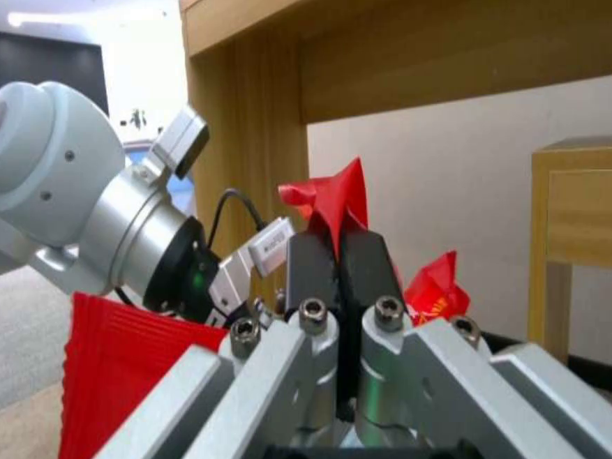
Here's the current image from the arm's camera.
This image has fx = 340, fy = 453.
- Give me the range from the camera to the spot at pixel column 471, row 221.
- 0.943 m
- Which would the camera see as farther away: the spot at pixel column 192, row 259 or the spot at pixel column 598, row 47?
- The spot at pixel column 598, row 47
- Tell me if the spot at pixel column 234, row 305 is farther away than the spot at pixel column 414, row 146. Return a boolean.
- False
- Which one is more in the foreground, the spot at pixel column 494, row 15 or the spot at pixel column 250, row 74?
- The spot at pixel column 494, row 15
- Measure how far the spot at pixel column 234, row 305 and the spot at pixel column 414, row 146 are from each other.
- 0.882 m
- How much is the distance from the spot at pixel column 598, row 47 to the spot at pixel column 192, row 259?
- 0.671 m
